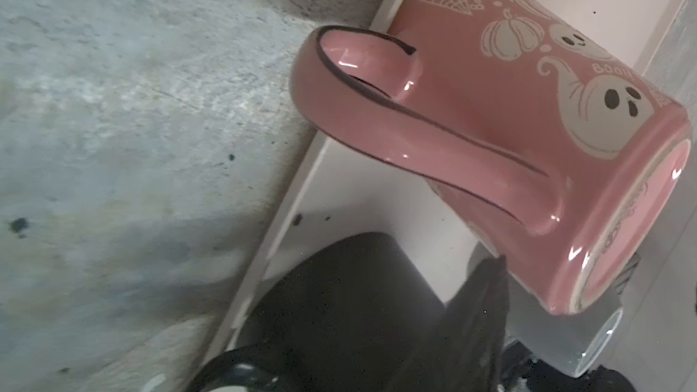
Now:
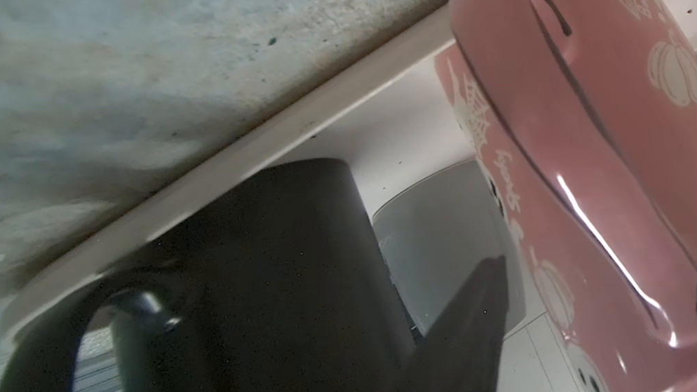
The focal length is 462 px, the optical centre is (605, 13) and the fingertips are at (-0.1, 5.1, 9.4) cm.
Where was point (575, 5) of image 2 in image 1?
[421, 30]
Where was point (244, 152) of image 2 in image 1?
[264, 243]
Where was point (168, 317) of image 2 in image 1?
[269, 377]
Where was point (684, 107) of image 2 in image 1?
[516, 59]
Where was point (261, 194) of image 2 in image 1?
[324, 281]
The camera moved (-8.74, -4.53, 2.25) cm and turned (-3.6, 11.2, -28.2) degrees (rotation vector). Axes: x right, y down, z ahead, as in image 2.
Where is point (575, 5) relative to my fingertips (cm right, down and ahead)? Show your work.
In image 1: (421, 30)
Lens distortion: small
With the camera's turn undone = (421, 30) rotated by (3.6, -11.2, 28.2) degrees = (332, -120)
Shift in x = 332 − 575 = -243 px
Pixels from centre = 332 − 605 = -273 px
Depth = (focal length × move right − pixels from centre × move ahead) / shift = (462 × (-8.74) − (-273) × 2.25) / (-243) = (-4037.88 − (-614.25)) / (-243) = -3423.63 / (-243) = 14.1 cm
Right of the camera = (x − centre x) × depth / focal length = (575 − 605) × 14.1 / 462 = -0.9 cm
Down from the camera = (y − centre y) × depth / focal length = (5 − 13) × 14.1 / 462 = -0.2 cm
Offset = (right, down, depth) − fingertips = (-0.9, -0.2, 14.1) − (-0.1, 5.1, 9.4) = (-0.8, -5.3, 4.7) cm
If I closed now, would that point be between the fingertips? no
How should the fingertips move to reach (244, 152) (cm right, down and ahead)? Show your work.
In image 1: (264, 243)
Lens distortion: small
With the camera's turn undone = (264, 243) rotated by (3.6, -11.2, 28.2) degrees = (28, 7)
Shift in x = 28 − 244 = -216 px
Pixels from centre = 28 − 605 = -577 px
Depth = (focal length × move right − pixels from centre × move ahead) / shift = (462 × (-8.74) − (-577) × 2.25) / (-216) = (-4037.88 − (-1298.25)) / (-216) = -2739.63 / (-216) = 12.7 cm
Right of the camera ≈ -9.9 cm
Down from the camera ≈ 3.5 cm
Offset = (right, down, depth) − fingertips = (-9.9, 3.5, 12.7) − (-0.1, 5.1, 9.4) = (-9.8, -1.6, 3.3) cm
If I closed now, would that point be between the fingertips? no
